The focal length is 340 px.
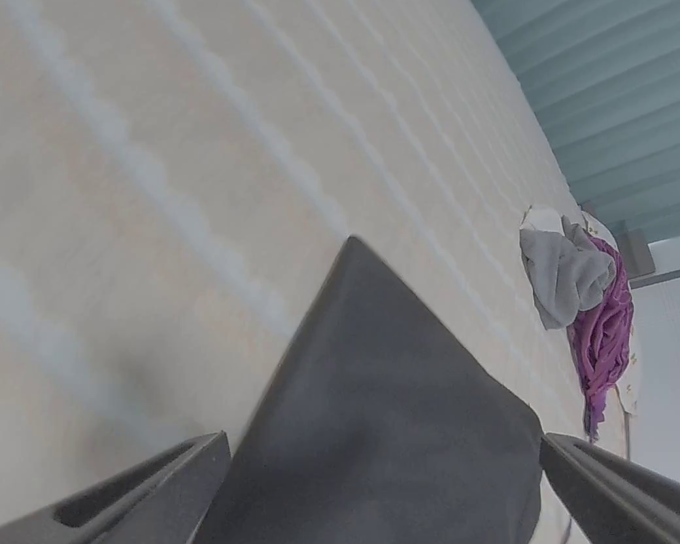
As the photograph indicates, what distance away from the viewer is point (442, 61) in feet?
1.471

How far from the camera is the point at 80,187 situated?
120mm

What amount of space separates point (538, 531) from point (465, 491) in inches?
9.13

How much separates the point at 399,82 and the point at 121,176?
0.958 feet

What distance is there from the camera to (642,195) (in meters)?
1.264

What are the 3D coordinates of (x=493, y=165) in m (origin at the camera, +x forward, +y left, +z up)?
(0.474, -0.232, 0.165)

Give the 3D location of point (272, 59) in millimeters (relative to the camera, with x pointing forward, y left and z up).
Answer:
(209, 49, 144)

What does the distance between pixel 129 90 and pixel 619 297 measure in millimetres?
705

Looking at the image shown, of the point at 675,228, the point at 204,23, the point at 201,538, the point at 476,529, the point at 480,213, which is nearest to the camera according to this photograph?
the point at 201,538

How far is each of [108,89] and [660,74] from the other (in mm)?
1773

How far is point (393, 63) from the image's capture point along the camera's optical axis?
32.9cm

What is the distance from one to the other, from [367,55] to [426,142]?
0.347ft

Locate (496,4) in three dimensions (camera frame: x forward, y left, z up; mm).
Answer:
(1098, -616, 1133)

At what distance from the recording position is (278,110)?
7.96 inches

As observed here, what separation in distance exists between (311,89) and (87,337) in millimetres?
207

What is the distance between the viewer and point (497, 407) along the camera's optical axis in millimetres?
266

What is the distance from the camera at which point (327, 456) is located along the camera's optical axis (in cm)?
15.0

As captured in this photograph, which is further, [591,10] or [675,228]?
[675,228]

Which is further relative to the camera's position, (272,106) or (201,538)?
(272,106)

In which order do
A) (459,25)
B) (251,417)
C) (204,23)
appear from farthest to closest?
(459,25)
(204,23)
(251,417)

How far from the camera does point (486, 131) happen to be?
0.496 m

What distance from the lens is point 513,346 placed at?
35.2cm

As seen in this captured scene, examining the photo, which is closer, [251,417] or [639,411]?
[251,417]
